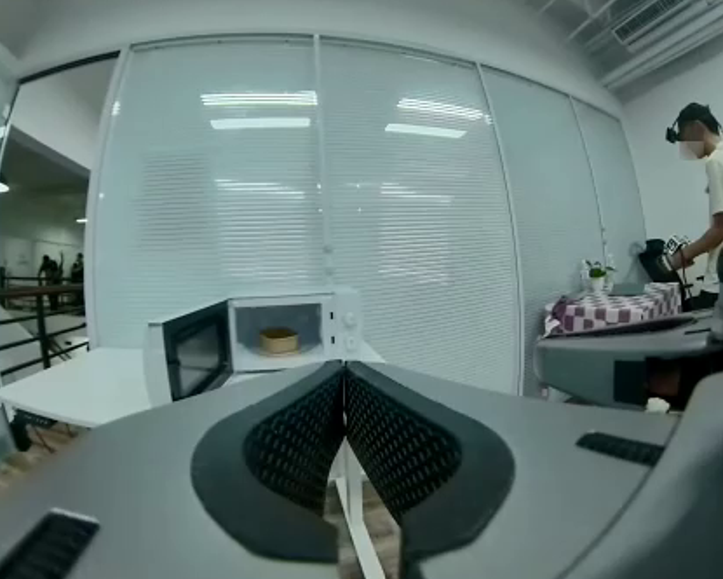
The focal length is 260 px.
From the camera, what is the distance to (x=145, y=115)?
87.7cm

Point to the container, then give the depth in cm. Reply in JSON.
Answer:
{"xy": [277, 342], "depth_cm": 90.6}

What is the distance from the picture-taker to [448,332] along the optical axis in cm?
134.4

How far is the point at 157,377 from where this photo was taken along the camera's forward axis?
1.390 ft

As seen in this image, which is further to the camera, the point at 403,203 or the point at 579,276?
the point at 579,276

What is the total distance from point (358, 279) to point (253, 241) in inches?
19.65

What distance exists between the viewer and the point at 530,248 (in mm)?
1464

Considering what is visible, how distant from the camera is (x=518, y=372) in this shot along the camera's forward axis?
4.917 feet

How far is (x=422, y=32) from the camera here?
1182 mm

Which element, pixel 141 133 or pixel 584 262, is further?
pixel 584 262

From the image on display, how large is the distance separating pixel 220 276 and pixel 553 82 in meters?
2.817

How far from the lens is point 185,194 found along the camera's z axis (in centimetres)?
98.4

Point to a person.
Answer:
(720, 201)

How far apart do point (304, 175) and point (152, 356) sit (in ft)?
3.172

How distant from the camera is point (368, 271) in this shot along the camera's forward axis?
121.0cm

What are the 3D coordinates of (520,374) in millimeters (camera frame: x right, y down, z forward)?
(955, 543, 1503)

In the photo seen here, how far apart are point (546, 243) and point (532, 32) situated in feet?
6.634

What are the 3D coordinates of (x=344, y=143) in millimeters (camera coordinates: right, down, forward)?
(-79, -702, 1138)
